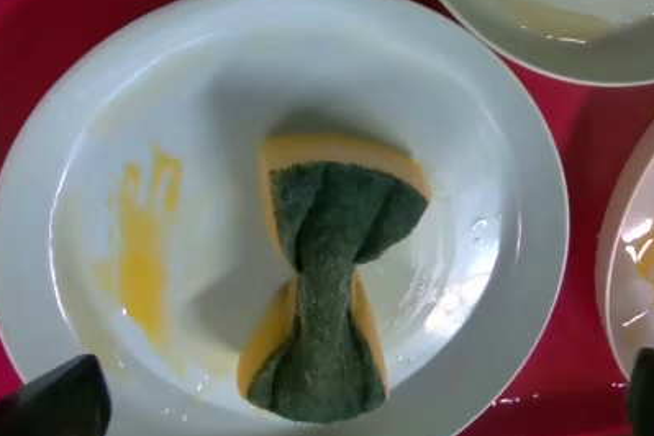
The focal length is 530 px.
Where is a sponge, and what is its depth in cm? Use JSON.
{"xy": [346, 197], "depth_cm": 15.5}
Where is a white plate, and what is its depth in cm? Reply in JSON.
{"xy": [263, 59], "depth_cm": 16.5}
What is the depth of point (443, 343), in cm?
22.0
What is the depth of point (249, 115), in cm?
17.1
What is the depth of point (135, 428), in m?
0.19
